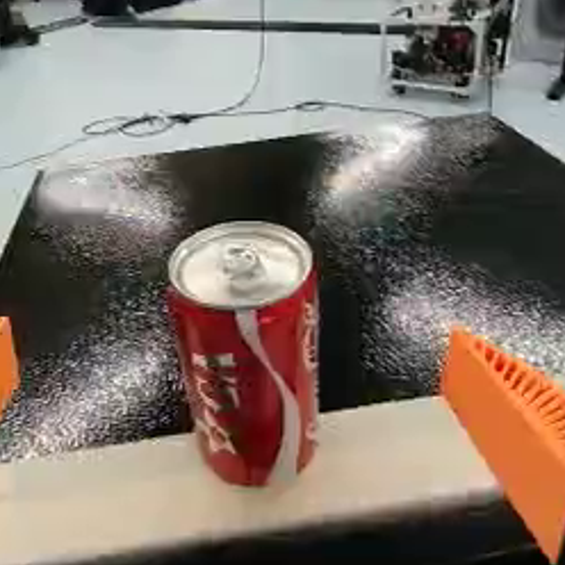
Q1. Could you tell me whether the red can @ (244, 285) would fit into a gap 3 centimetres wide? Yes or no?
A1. no

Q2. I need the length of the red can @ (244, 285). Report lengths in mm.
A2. Roughly 114 millimetres.

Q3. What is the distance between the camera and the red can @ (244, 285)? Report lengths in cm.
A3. 19.7 centimetres.

